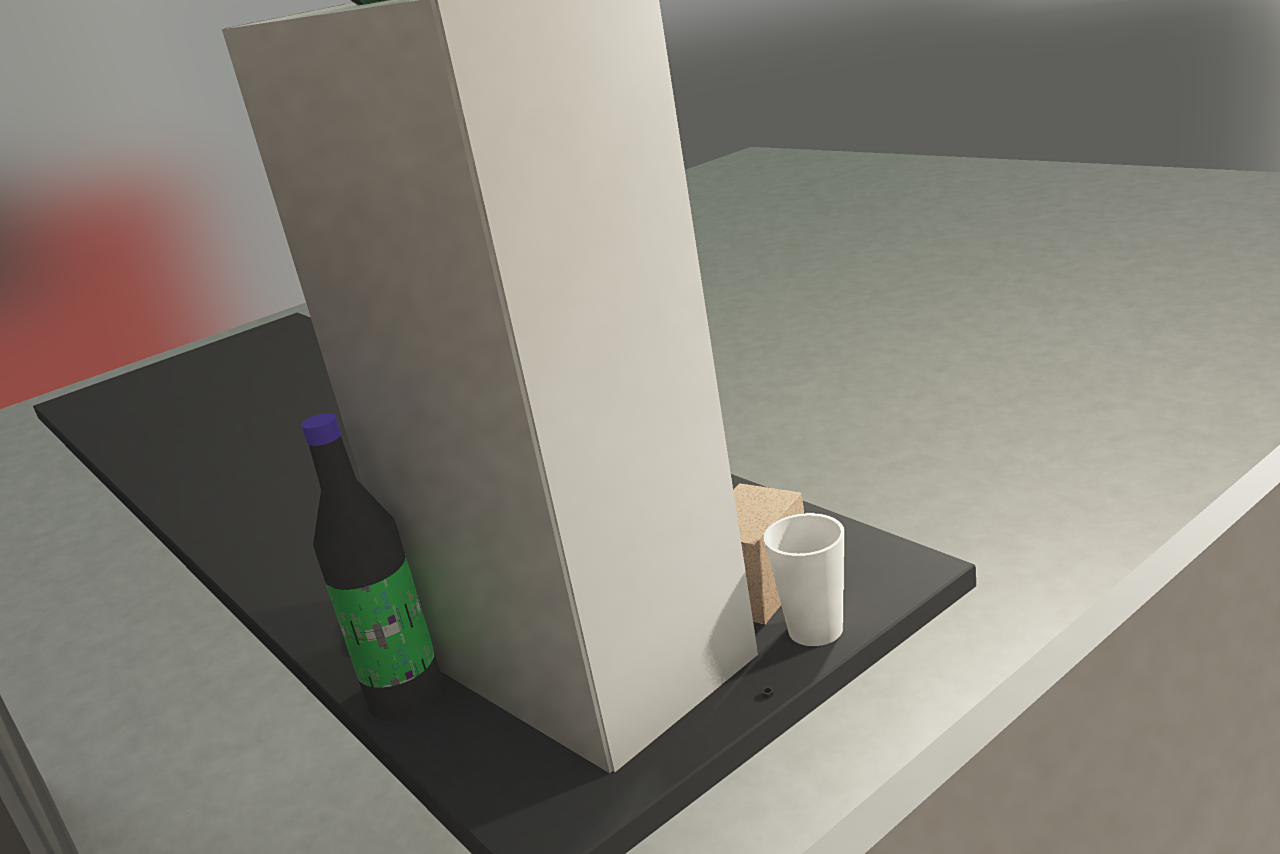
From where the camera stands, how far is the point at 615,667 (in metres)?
0.910

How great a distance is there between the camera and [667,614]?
943 millimetres

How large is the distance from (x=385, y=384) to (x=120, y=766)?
71.13 inches

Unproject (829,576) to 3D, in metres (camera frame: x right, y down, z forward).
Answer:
(0.174, 0.137, 1.007)

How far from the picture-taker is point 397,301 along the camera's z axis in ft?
2.831

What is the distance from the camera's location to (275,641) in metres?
1.213

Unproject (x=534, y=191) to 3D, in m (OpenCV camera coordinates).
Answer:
(-0.073, -0.163, 0.759)

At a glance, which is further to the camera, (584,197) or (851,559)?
(851,559)

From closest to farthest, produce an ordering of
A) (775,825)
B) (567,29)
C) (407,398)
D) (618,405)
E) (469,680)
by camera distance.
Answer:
(567,29)
(618,405)
(407,398)
(469,680)
(775,825)

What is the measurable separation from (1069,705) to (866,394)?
286.7 cm

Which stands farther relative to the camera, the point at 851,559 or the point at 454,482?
the point at 851,559

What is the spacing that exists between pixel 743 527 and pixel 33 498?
3449 mm

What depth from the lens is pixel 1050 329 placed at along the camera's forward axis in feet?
11.797

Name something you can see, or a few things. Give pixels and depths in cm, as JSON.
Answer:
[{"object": "cup", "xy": [809, 575], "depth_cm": 100.1}]

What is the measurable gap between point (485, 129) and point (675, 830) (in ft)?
4.867

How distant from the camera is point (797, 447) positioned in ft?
10.281

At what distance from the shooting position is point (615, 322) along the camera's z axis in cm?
83.6

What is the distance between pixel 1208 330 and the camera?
3.382m
